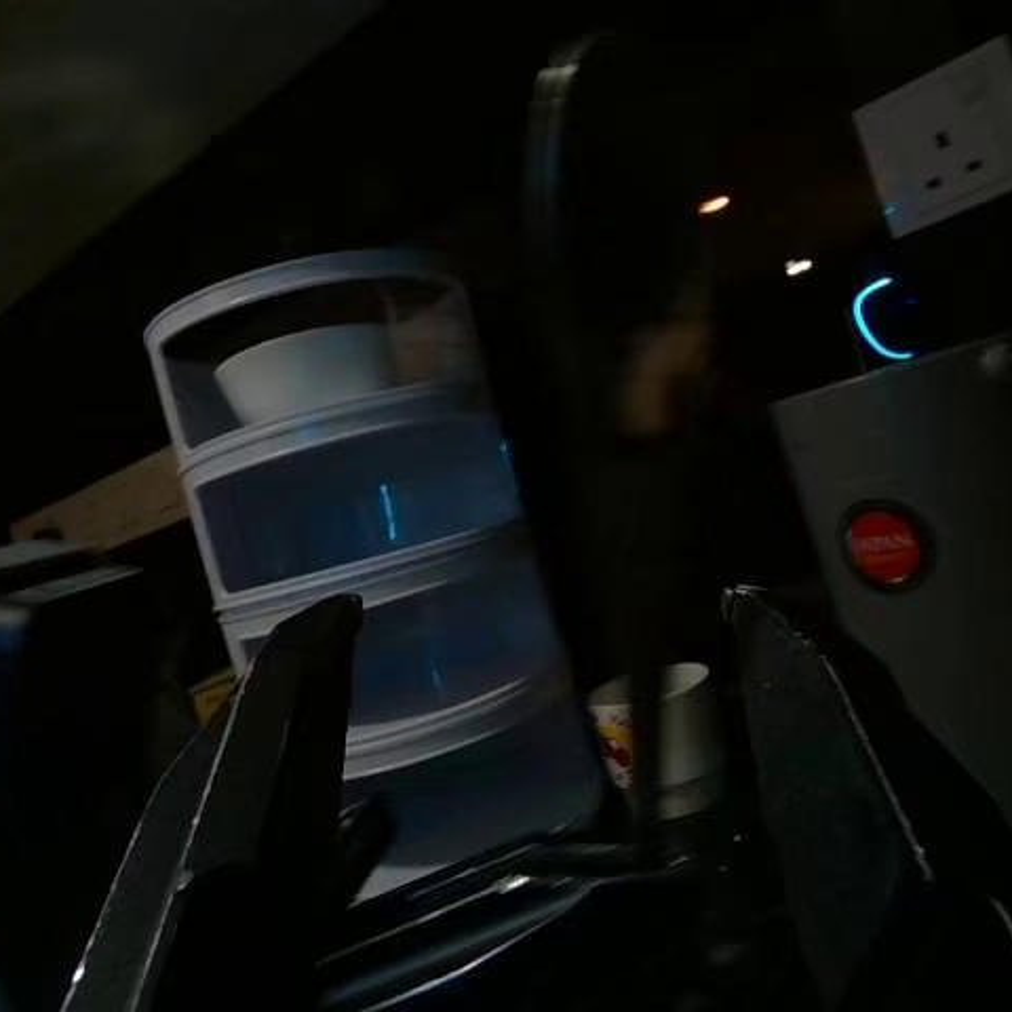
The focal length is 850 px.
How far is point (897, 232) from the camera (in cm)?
55.3
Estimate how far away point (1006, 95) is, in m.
0.510
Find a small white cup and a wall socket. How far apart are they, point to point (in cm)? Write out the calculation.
Small white cup: at (323, 367), depth ≈ 58.7 cm
Wall socket: at (951, 142), depth ≈ 52.9 cm
Offset across the image ≈ 42.3 cm
Depth offset = 58.7 - 52.9 = 5.8 cm
Distance = sqrt(offset across the image^2 + depth offset^2) = sqrt(42.3^2 + 5.8^2) = 42.7 cm
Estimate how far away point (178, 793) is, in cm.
7.2
